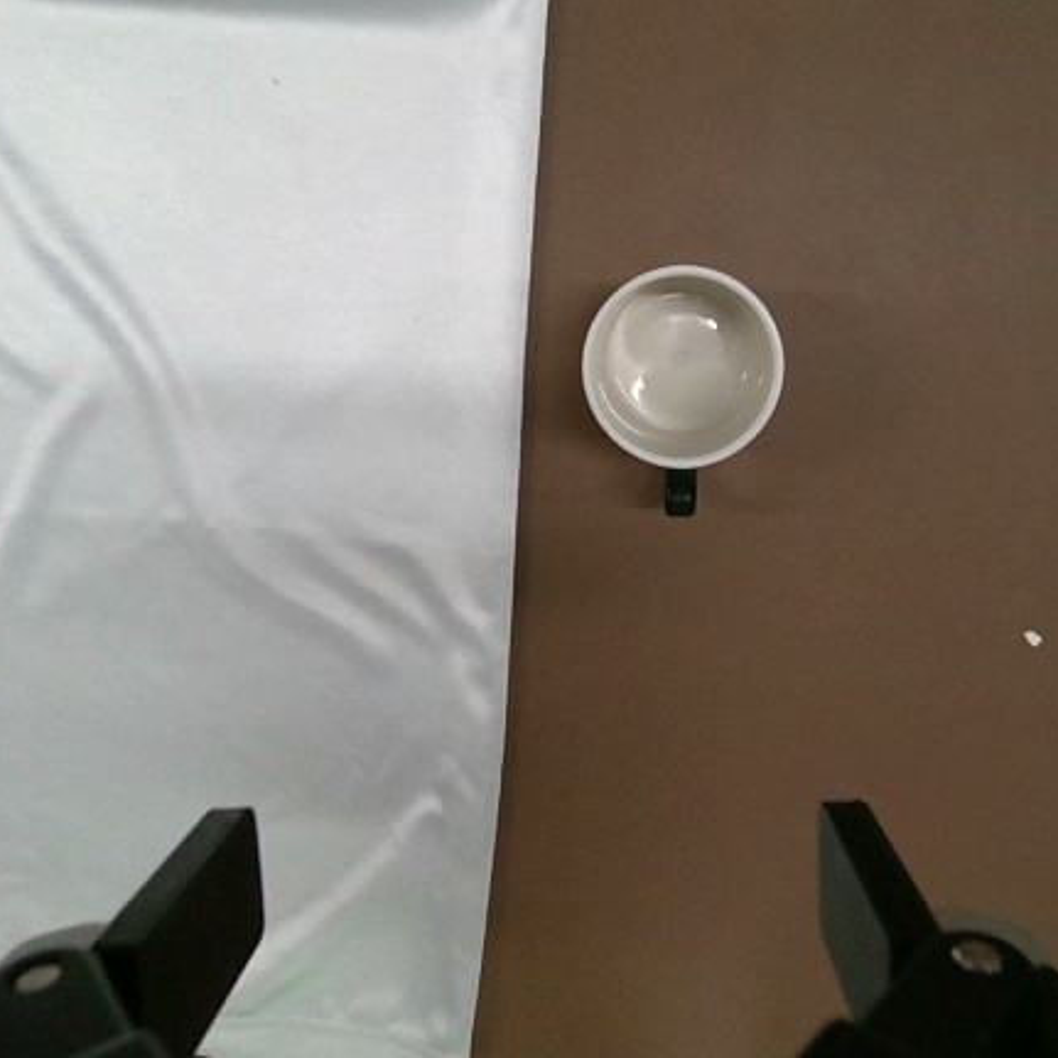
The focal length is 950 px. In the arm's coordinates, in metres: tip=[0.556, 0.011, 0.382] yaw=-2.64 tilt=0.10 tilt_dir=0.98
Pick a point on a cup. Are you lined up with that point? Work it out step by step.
Cup: at (683, 352)
Where the gripper would land: (639, 467)
Gap right in the picture ≈ 0.024 m
Gap up in the picture ≈ 0.065 m
Picture right, in the arm's axes = (cos(yaw), sin(yaw)) = (cos(-2.64), sin(-2.64)) = (-0.877, -0.481)
Picture up, in the arm's axes = (-sin(yaw), cos(yaw)) = (0.481, -0.877)
Move = gap right × picture right + gap up × picture up = 0.024 × (-0.877, -0.481) + 0.065 × (0.481, -0.877) = (0.010, -0.069) m
Goal = tip + move = (0.556, 0.011) + (0.010, -0.069) = (0.566, -0.058) m
Length of the move = √(0.010² + (-0.069)²) = 0.070 m
Lined up (within 0.02 m)? 0.070 ≥ 0.02, so no
